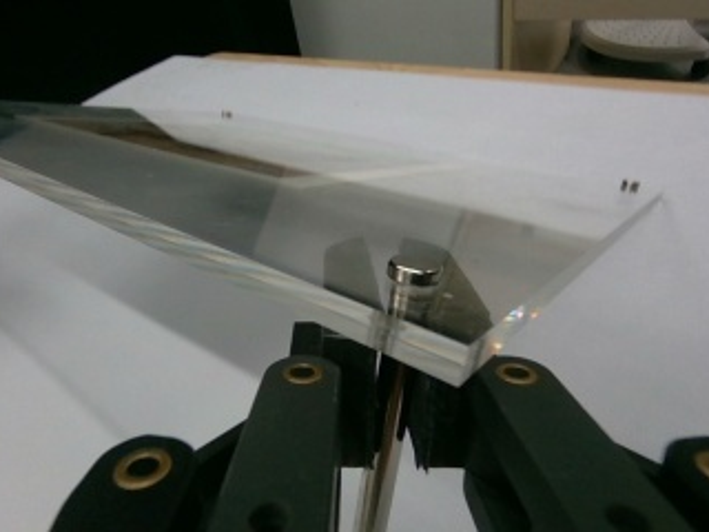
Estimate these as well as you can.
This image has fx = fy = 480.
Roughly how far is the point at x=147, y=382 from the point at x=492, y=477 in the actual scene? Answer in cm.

18.4 cm

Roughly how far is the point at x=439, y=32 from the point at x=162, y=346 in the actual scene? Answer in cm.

134.9 cm

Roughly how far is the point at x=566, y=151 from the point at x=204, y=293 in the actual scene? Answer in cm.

22.1 cm

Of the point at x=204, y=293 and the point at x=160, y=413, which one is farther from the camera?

the point at x=204, y=293

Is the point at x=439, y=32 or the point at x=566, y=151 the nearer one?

the point at x=566, y=151

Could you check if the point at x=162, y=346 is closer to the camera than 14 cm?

no

